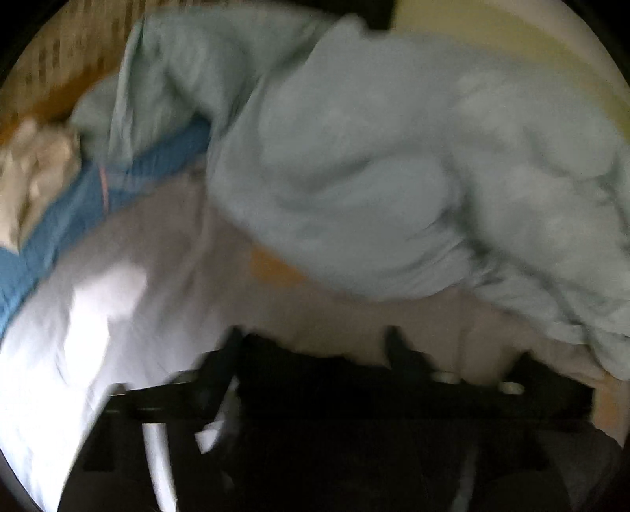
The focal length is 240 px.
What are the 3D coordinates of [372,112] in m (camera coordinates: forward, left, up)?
(0.229, -0.065, 0.172)

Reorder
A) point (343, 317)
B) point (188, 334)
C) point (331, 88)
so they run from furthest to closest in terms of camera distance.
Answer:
point (331, 88), point (343, 317), point (188, 334)

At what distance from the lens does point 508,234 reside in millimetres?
177

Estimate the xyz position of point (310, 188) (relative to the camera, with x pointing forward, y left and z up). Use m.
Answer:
(0.225, 0.004, 0.073)

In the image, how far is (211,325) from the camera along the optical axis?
0.187 meters

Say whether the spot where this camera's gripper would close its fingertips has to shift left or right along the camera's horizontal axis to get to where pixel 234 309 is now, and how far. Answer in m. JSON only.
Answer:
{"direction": "left", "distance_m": 0.071}

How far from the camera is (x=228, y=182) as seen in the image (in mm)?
265

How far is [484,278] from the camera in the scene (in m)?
0.222

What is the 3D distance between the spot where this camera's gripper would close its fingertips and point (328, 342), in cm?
6.6

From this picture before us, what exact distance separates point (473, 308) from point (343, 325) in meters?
0.150

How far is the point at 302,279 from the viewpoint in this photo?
22.8 cm

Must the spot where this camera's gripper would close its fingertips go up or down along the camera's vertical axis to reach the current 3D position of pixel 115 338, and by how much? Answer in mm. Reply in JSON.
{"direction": "down", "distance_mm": 31}

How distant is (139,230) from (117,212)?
7.4 centimetres

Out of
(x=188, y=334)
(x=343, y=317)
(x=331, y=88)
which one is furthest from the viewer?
(x=331, y=88)

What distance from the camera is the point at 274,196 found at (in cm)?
23.6

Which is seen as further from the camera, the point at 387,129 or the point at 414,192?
the point at 387,129

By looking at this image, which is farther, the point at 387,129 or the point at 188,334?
the point at 387,129

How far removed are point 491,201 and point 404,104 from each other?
14.7 cm

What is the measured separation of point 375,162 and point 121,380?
11.61 inches

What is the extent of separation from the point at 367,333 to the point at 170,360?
16.6 cm

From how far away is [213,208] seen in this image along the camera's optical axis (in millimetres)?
289

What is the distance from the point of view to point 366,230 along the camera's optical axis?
7.69 inches

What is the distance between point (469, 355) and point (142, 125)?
477 millimetres

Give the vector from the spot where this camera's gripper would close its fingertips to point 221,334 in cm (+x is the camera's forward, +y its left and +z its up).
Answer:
(5.3, 7.7, -2.0)

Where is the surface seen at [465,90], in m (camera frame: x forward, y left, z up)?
(0.188, -0.178, 0.207)

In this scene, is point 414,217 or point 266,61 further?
point 266,61

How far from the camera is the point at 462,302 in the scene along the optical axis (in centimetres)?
22.4
